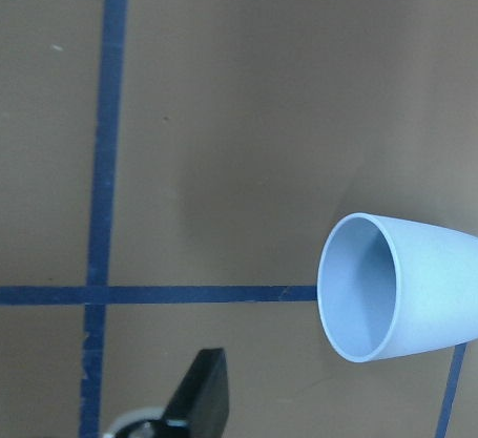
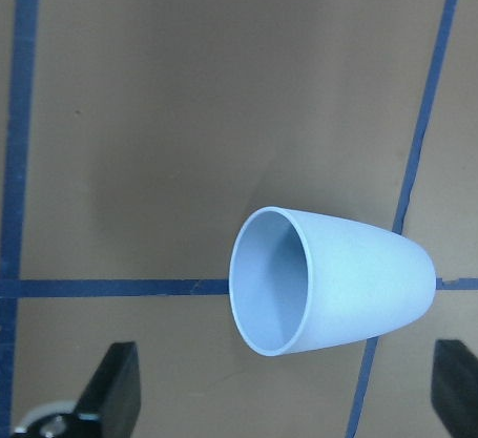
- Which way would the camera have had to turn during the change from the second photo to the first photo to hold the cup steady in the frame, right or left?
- Right
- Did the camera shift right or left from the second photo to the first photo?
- Left
